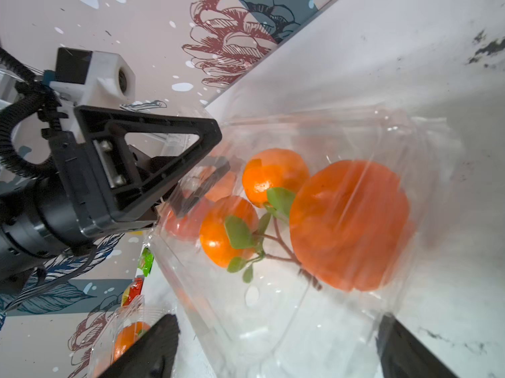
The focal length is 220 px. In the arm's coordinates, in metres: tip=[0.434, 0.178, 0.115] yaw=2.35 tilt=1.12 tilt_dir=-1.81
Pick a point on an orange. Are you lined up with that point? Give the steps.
Orange: pixel (277, 168)
Spot straight below the gripper: (382, 317)
Offset right in the picture ≈ -0.040 m
Offset up in the picture ≈ 0.103 m
Picture right, in the arm's axes = (cos(yaw), sin(yaw)) = (cos(2.35), sin(2.35)) = (-0.703, 0.711)
Picture up, in the arm's axes = (-sin(yaw), cos(yaw)) = (-0.711, -0.703)
Move = offset right × picture right + offset up × picture up = -0.040 × (-0.703, 0.711) + 0.103 × (-0.711, -0.703) = (-0.045, -0.101) m
New position = tip + move = (0.434, 0.178) + (-0.045, -0.101) = (0.389, 0.077) m
Distance to move = √((-0.045)² + (-0.101)²) = 0.111 m
Lined up (within 0.02 m)? 0.111 ≥ 0.02, so no
